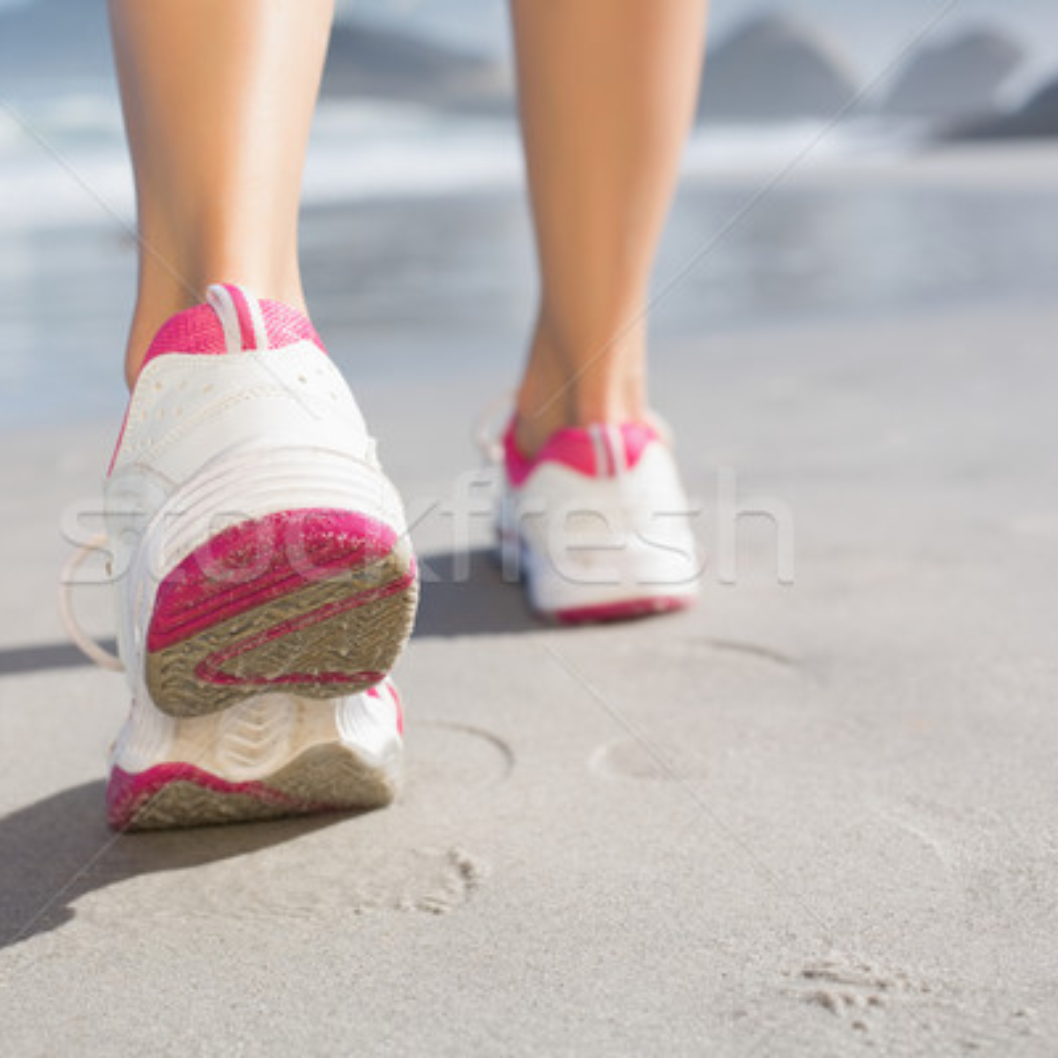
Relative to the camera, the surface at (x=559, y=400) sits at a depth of 108.5 centimetres.
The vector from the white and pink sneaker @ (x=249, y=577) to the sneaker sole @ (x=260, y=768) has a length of 9.6 centimetres.
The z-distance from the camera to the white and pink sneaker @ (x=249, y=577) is 70.9 centimetres.
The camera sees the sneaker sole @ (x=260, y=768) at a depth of 78.0 centimetres.
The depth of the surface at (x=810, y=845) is 76.4 centimetres.
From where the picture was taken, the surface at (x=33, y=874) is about 77.4 centimetres away.
